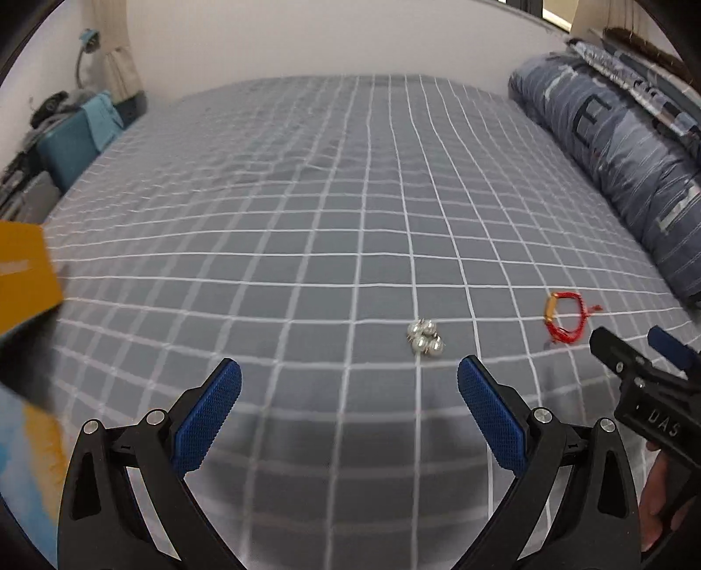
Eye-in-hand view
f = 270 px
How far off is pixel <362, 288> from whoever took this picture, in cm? 23 cm
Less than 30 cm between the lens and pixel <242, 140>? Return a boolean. False
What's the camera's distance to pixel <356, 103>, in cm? 56 cm
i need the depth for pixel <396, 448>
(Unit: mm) 142 mm
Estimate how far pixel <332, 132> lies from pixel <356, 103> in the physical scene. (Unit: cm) 19 cm
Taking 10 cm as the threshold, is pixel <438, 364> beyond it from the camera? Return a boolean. True
